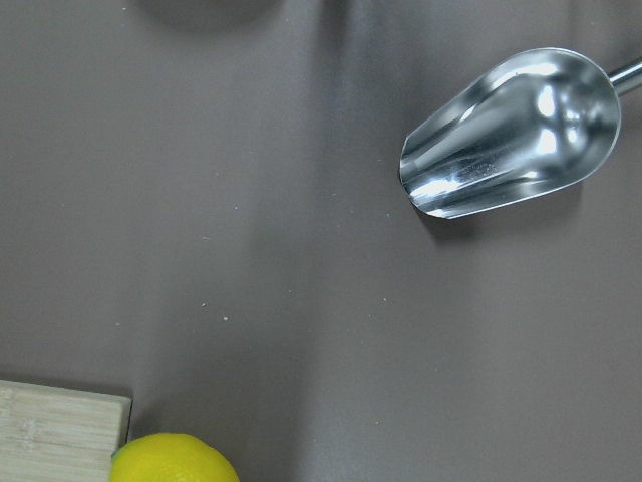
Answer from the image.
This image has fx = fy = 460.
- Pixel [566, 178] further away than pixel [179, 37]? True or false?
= False.
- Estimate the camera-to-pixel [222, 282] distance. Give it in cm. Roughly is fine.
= 35
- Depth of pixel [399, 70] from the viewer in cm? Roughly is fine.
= 37
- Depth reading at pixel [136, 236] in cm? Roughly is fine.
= 36
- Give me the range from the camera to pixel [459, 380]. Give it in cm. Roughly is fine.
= 34
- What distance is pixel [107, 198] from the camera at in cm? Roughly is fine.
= 36
